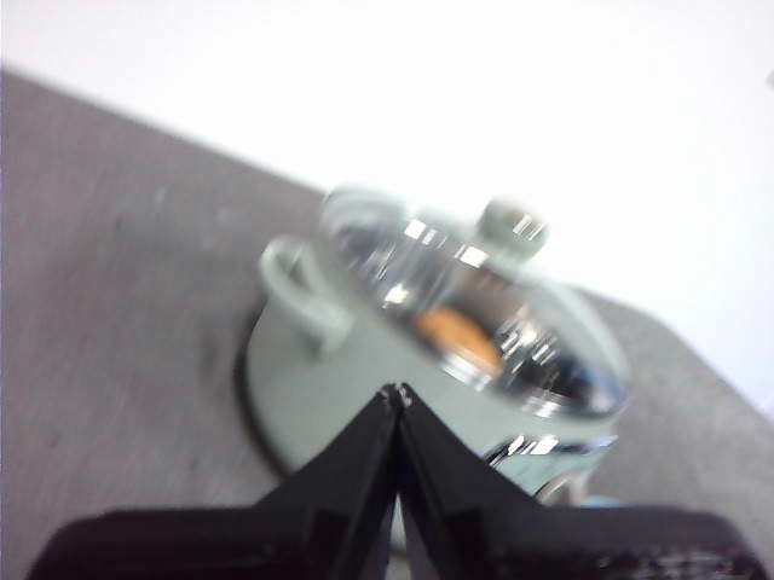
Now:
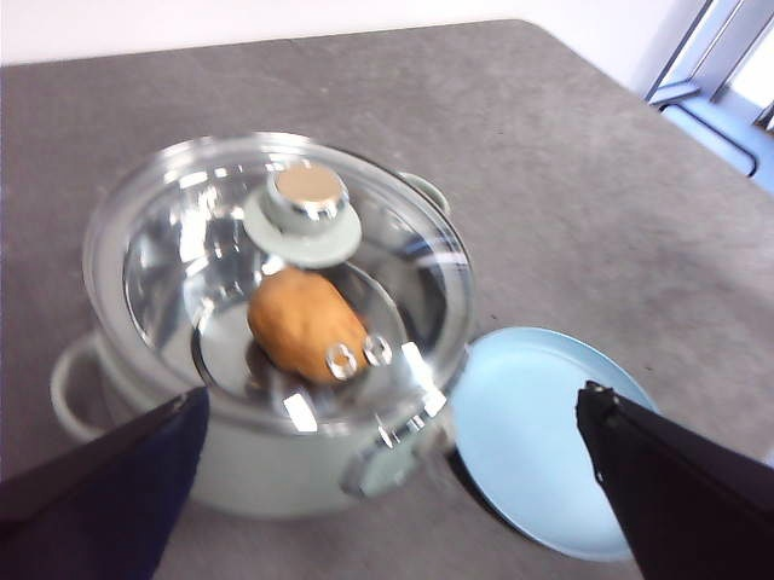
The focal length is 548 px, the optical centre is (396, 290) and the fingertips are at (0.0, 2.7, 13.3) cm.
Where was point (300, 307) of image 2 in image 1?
[458, 332]
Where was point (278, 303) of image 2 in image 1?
[441, 322]
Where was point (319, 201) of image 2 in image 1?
[530, 218]
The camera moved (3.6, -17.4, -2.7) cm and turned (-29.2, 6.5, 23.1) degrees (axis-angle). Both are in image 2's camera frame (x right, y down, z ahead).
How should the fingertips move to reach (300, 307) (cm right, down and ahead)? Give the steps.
Match in image 1: (458, 332)
Lens distortion: small
Without the rotation = (458, 332) rotated by (29.2, -6.5, -23.1) degrees = (351, 27)
Disparity in y = 27 − 307 = -280 px
Pixels from centre = 27 − 290 = -263 px
Depth = (focal length × move down − pixels from centre × move ahead) ÷ disparity = (548 × (-17.4) − (-263) × (-2.7)) ÷ (-280) = (-9535.2 − 710.1) ÷ (-280) = -10245.3 ÷ (-280) = 36.6 cm
Right of the camera = (x − centre x) × depth ÷ focal length = (300 − 396) × 36.6 ÷ 548 = -6.4 cm
Down from the camera = (y − centre y) × depth ÷ focal length = (307 − 290) × 36.6 ÷ 548 = 1.1 cm
From the fingertips = (right, down, depth) − fingertips = (-6.4, 1.1, 36.6) − (0.0, 2.7, 13.3) = (-6.4, -1.6, 23.3) cm
Between the fingers? no
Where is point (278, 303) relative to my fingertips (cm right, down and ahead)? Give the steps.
Match in image 1: (441, 322)
Lens distortion: small
Without the rotation = (441, 322) rotated by (29.2, -6.5, -23.1) degrees = (329, 23)
Disparity in y = 23 − 303 = -280 px
Pixels from centre = 23 − 290 = -267 px
Depth = (focal length × move down − pixels from centre × move ahead) ÷ disparity = (548 × (-17.4) − (-267) × (-2.7)) ÷ (-280) = (-9535.2 − 720.9) ÷ (-280) = -10256.1 ÷ (-280) = 36.6 cm
Right of the camera = (x − centre x) × depth ÷ focal length = (278 − 396) × 36.6 ÷ 548 = -7.9 cm
Down from the camera = (y − centre y) × depth ÷ focal length = (303 − 290) × 36.6 ÷ 548 = 0.9 cm
From the fingertips = (right, down, depth) − fingertips = (-7.9, 0.9, 36.6) − (0.0, 2.7, 13.3) = (-7.9, -1.8, 23.3) cm
Between the fingers? no
